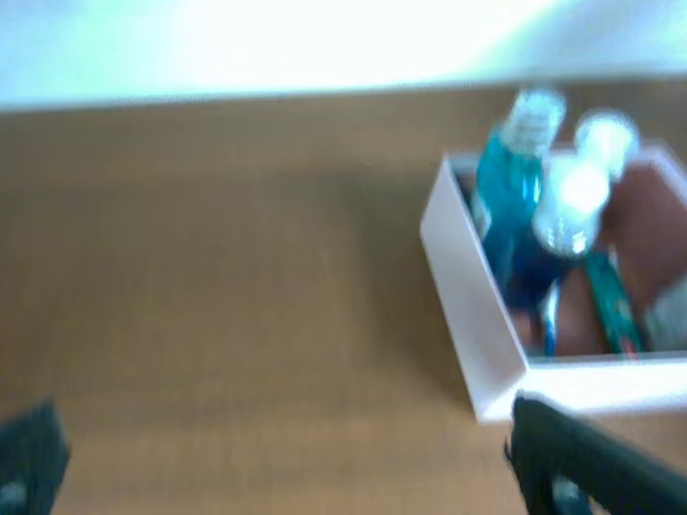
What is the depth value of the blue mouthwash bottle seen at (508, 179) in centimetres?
The blue mouthwash bottle seen at (508, 179) sits about 32.5 cm away.

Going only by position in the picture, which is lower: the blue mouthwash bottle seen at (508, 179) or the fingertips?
In the picture, the fingertips appear lower than the blue mouthwash bottle seen at (508, 179).

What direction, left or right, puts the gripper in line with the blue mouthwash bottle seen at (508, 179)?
The answer is right.

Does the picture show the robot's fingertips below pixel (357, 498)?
No.

